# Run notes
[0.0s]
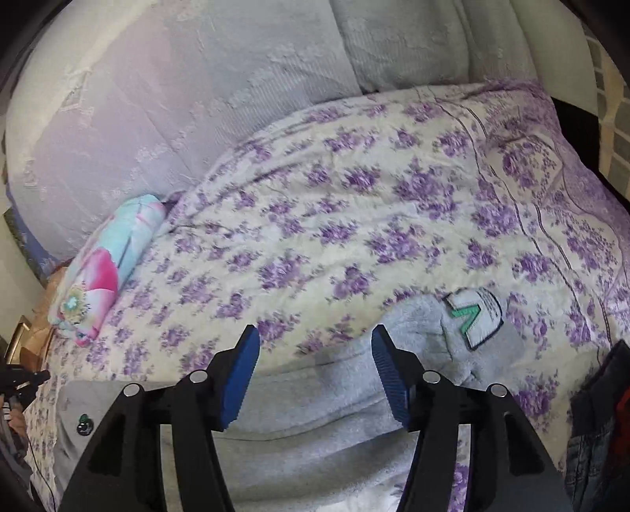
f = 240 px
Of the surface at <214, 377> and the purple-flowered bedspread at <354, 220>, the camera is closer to the surface at <214, 377>.
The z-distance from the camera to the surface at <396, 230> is 308 millimeters.
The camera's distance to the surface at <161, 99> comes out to 377 millimeters.
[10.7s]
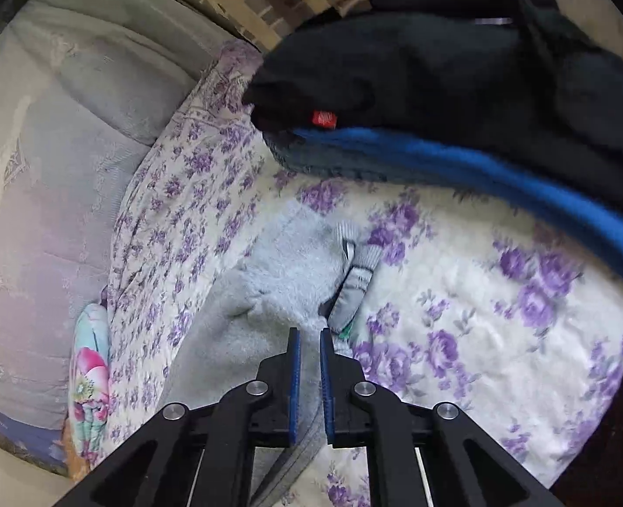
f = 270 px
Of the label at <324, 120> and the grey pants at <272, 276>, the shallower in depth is the grey pants.
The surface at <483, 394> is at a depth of 95 millimeters.
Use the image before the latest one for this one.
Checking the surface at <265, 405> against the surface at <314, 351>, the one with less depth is the surface at <265, 405>.
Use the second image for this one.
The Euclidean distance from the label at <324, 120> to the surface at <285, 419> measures 204 millimeters.
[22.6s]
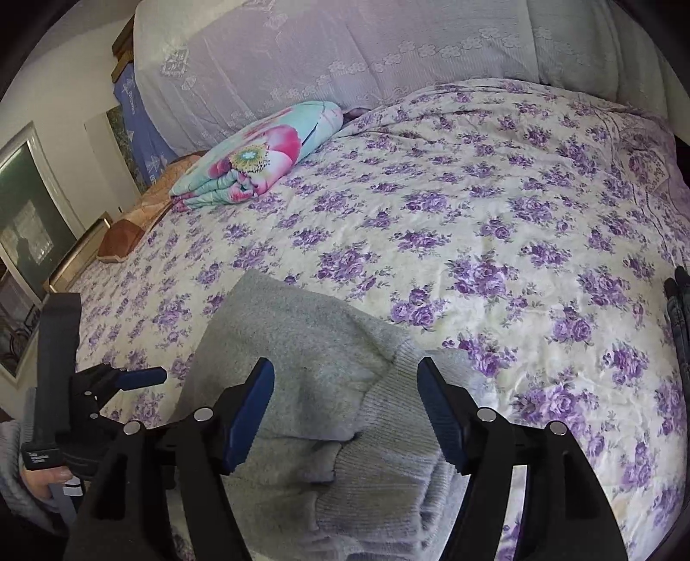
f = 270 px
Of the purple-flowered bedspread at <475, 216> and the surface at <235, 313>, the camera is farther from the purple-flowered bedspread at <475, 216>.
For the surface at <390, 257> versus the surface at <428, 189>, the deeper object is the surface at <428, 189>.
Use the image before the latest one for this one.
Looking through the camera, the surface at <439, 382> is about 113 millimeters away.
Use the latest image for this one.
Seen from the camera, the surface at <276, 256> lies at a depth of 373 millimeters.
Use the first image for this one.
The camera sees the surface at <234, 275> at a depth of 356 millimeters.
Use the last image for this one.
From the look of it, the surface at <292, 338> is 162 millimeters from the camera.
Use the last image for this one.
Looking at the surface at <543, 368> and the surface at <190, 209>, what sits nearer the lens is the surface at <543, 368>.
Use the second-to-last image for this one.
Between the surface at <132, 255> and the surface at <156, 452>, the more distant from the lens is the surface at <132, 255>.
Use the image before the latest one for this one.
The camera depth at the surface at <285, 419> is 65 millimeters.
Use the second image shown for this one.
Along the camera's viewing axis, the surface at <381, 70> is 163 millimeters out.
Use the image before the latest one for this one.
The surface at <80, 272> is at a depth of 683 millimeters.
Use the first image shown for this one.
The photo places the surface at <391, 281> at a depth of 255 millimeters.
